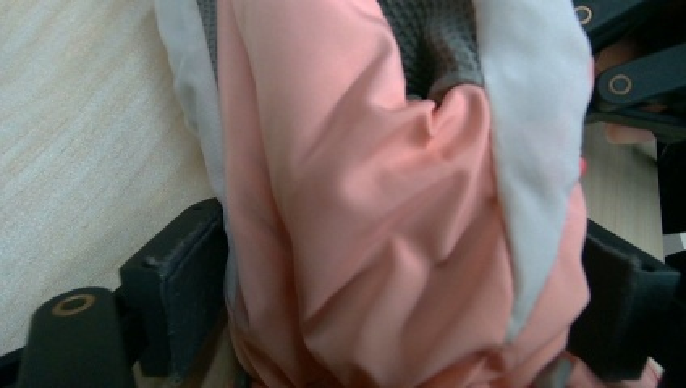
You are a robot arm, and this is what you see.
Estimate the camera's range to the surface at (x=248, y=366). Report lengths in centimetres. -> around 8.1 centimetres
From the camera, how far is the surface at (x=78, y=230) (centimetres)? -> around 9.0 centimetres
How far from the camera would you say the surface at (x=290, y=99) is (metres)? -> around 0.061 metres
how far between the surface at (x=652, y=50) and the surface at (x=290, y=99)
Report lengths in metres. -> around 0.111 metres
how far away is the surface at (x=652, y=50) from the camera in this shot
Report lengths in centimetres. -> around 10.2 centimetres
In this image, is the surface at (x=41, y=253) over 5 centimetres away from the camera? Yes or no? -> yes
